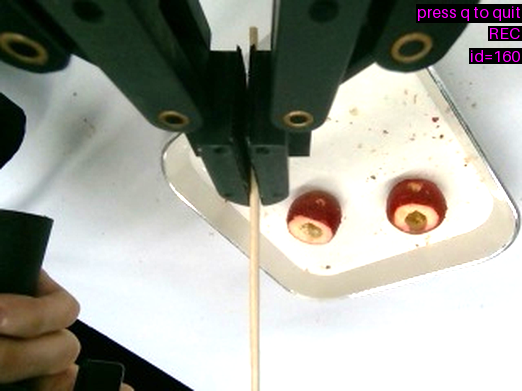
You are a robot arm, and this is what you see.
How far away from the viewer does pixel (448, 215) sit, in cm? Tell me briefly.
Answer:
I'd say 18.6 cm.
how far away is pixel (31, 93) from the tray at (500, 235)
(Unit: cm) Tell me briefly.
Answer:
Best guess: 27.5 cm.
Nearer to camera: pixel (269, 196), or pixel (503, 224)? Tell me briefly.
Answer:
The closer one is pixel (269, 196).
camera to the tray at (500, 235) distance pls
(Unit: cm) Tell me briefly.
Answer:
Estimated at 16.9 cm.
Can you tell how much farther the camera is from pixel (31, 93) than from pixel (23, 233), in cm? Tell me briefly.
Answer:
The gap is 7.9 cm.
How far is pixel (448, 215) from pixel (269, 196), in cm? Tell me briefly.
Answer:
Somewhere around 13.8 cm.
